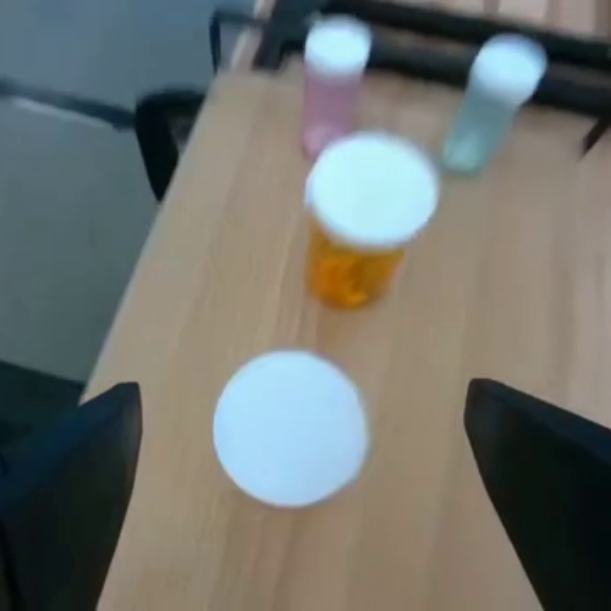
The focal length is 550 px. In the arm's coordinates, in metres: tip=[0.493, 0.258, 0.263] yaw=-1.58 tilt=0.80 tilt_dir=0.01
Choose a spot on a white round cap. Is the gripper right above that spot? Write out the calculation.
White round cap: pixel (291, 425)
Where the gripper would land: (294, 454)
Gap right in the picture: about -0.001 m
Gap up in the picture: about 0.008 m
Picture right, in the arm's axes = (cos(yaw), sin(yaw)) = (cos(-1.58), sin(-1.58)) = (-0.009, -1.000)
Picture up, in the arm's axes = (-sin(yaw), cos(yaw)) = (1.000, -0.009)
Move = gap right * picture right + gap up * picture up = -0.001 * (-0.009, -1.000) + 0.008 * (1.000, -0.009) = (0.008, 0.001) m
New position = tip + move = (0.493, 0.258) + (0.008, 0.001) = (0.501, 0.259) m
Distance to move = sqrt(0.008^2 + 0.001^2) = 0.008 m
Lined up (within 0.02 m)? 0.008 < 0.02, so yes
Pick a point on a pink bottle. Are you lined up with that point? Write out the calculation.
Pink bottle: pixel (340, 36)
Where the gripper would land: (294, 454)
Gap right in the picture: about 0.024 m
Gap up in the picture: about 0.168 m
Picture right, in the arm's axes = (cos(yaw), sin(yaw)) = (cos(-1.58), sin(-1.58)) = (-0.009, -1.000)
Picture up, in the arm's axes = (-sin(yaw), cos(yaw)) = (1.000, -0.009)
Move = gap right * picture right + gap up * picture up = 0.024 * (-0.009, -1.000) + 0.168 * (1.000, -0.009) = (0.168, -0.026) m
New position = tip + move = (0.493, 0.258) + (0.168, -0.026) = (0.661, 0.232) m
Distance to move = sqrt(0.168^2 + (-0.026)^2) = 0.170 m
Lined up (within 0.02 m)? 0.170 >= 0.02, so no
